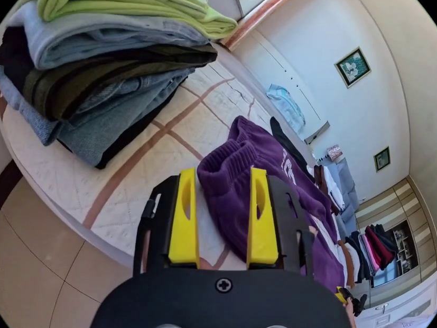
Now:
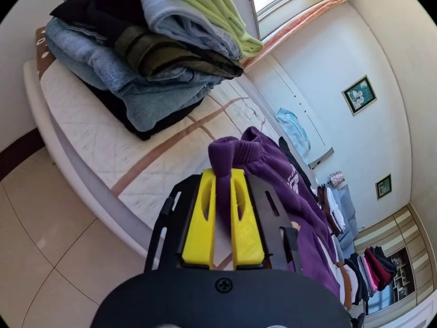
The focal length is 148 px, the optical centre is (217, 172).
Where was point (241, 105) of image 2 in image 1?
[224, 89]
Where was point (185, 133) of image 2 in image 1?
[148, 147]
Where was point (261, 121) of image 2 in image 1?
[249, 103]
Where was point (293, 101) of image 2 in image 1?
[284, 76]
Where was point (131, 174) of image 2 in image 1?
[96, 208]
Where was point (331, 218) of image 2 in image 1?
[329, 198]
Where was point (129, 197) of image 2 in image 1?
[100, 229]
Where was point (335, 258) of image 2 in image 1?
[336, 237]
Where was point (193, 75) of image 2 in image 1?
[140, 81]
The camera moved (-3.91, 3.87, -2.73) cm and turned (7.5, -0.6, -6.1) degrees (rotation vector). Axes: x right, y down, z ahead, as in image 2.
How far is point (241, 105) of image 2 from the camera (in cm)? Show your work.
Match in image 1: (224, 89)
Lens distortion: too large to triangulate
Estimated depth ≈ 58.3 cm
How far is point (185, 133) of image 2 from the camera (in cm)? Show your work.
Match in image 1: (148, 147)
Lens distortion: too large to triangulate
Estimated depth ≈ 21.7 cm
